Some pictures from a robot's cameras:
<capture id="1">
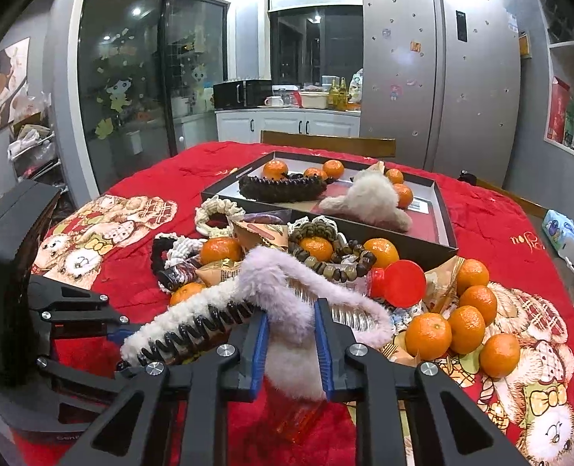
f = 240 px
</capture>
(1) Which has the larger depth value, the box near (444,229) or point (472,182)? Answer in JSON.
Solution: {"value": "point (472,182)"}
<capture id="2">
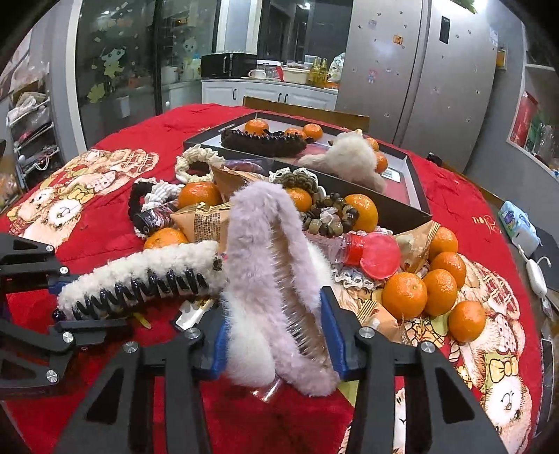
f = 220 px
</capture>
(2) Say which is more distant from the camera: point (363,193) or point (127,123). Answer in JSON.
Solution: {"value": "point (127,123)"}
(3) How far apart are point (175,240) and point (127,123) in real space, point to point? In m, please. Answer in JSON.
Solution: {"value_m": 1.87}
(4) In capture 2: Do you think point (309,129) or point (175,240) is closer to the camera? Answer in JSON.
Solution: {"value": "point (175,240)"}
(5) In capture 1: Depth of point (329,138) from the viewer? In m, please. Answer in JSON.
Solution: {"value_m": 0.83}
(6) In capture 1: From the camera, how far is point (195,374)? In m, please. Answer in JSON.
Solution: {"value_m": 0.06}
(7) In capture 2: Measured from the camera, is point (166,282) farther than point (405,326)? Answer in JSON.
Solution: {"value": false}
